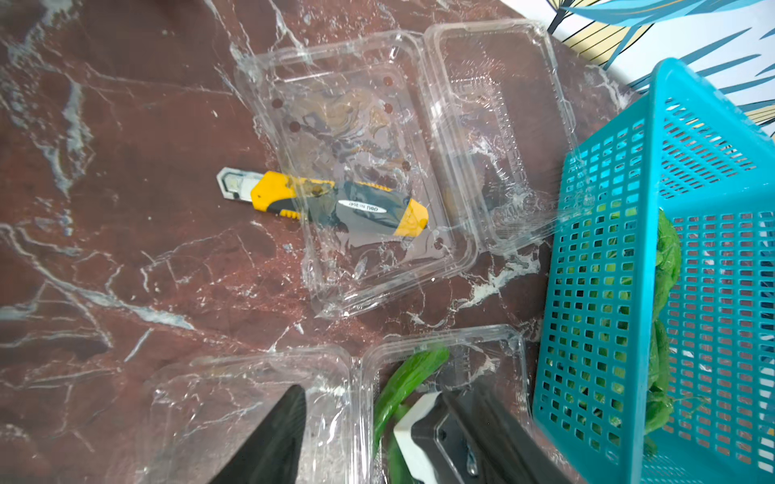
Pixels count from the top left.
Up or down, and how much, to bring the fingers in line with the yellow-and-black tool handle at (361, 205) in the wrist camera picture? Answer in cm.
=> up 1.7
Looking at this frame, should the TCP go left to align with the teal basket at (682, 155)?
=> no
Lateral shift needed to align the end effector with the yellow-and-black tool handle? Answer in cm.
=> left 1.9
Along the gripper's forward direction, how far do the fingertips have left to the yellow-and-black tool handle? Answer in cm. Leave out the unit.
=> 13.5
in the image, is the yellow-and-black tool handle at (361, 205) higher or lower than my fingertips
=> higher
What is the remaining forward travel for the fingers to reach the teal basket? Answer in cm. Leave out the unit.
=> 22.7
